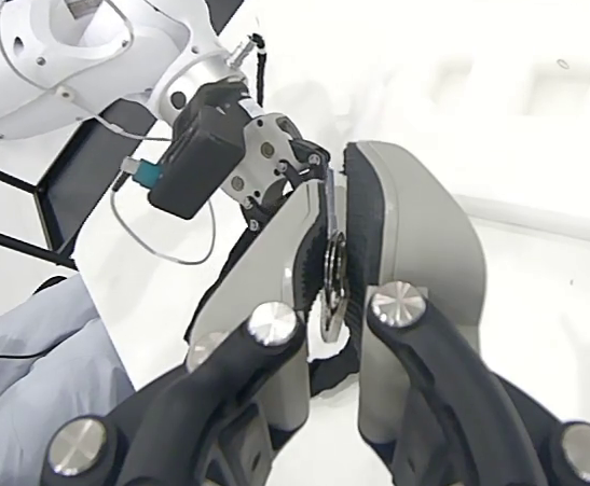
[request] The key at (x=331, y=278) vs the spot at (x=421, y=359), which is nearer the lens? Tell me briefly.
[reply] Going with the spot at (x=421, y=359).
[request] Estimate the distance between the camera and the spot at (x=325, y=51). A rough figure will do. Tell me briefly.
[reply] It's 0.57 m away.
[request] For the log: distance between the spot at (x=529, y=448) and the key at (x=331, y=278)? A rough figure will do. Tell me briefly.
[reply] About 0.06 m apart.
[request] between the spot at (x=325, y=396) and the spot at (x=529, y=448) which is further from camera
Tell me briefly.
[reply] I think the spot at (x=325, y=396).
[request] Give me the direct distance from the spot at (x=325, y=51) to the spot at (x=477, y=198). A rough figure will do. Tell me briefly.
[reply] approx 0.30 m
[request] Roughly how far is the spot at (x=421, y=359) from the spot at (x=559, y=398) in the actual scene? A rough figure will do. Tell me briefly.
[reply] Looks like 0.29 m.
